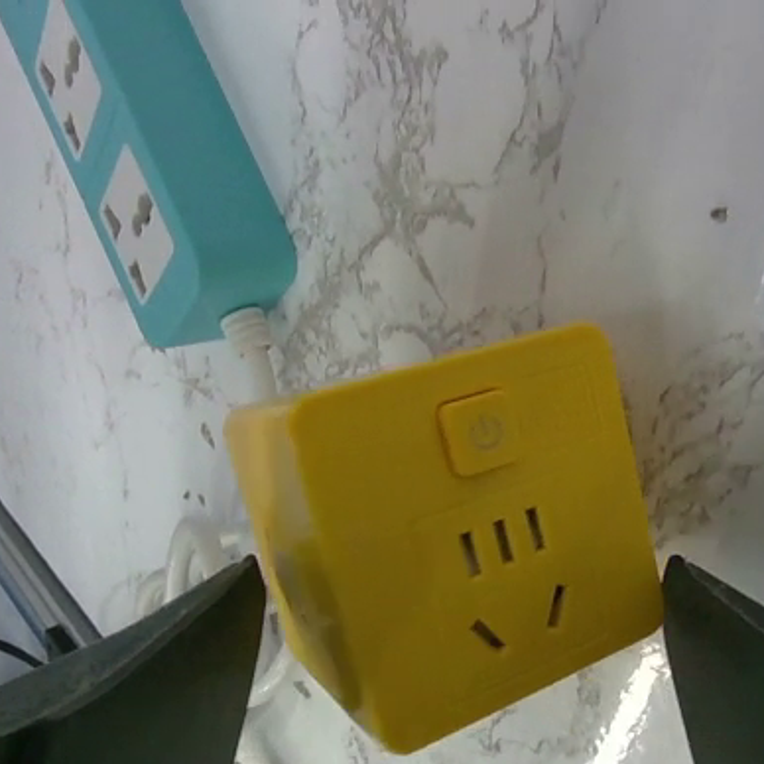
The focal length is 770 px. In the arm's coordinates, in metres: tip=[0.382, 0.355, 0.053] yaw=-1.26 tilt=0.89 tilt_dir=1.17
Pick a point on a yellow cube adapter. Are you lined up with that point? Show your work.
Yellow cube adapter: pixel (445, 507)
Where the gripper would land if lowered vertically: (461, 581)
Gap right in the image ≈ 0.016 m (measured in the arm's xy plane; from this camera angle, the point appears left of the landing spot)
Gap up in the image ≈ 0.025 m
Image right, in the arm's axes = (cos(yaw), sin(yaw)) = (cos(-1.26), sin(-1.26)) = (0.306, -0.952)
Image up, in the arm's axes = (-sin(yaw), cos(yaw)) = (0.952, 0.306)
Move = gap right * image right + gap up * image up = 0.016 * (0.306, -0.952) + 0.025 * (0.952, 0.306) = (0.029, -0.008) m
New position = tip + move = (0.382, 0.355) + (0.029, -0.008) = (0.411, 0.347) m
Distance to move = sqrt(0.029^2 + (-0.008)^2) = 0.030 m
Lined up (within 0.02 m)? 0.030 >= 0.02, so no
